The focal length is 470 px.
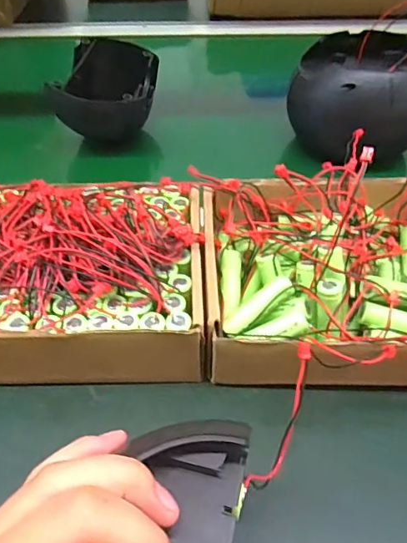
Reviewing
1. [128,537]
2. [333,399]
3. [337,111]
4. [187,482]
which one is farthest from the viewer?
[337,111]

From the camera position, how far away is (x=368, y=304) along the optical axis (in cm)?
28.2

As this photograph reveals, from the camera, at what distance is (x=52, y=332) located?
0.250m

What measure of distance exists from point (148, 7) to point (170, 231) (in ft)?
2.334

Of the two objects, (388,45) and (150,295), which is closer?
(150,295)

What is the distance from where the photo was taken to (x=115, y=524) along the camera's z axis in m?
0.136

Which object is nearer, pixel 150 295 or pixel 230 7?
pixel 150 295

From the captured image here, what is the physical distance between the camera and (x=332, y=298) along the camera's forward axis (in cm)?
27.1

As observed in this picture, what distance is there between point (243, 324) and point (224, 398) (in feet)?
0.151

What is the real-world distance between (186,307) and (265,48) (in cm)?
65.0

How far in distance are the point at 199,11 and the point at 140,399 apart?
78.0cm

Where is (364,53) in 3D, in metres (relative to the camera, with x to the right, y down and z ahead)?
(0.152, -0.207, 0.451)

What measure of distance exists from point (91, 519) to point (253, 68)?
783mm

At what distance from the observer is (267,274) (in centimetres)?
29.7

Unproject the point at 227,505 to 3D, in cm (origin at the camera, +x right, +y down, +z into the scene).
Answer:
(0.9, 8.6, 17.2)

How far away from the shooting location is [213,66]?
0.783m

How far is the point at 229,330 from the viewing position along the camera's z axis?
11.04 inches

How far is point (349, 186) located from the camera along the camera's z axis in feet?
1.107

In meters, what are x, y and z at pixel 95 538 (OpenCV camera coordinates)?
(-0.031, 0.076, 0.132)

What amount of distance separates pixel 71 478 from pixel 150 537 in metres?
0.030

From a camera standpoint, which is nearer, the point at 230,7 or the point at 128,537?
the point at 128,537

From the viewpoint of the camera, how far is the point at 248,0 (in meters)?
0.703

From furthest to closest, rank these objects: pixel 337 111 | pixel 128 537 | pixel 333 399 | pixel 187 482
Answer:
pixel 337 111 > pixel 333 399 > pixel 187 482 > pixel 128 537
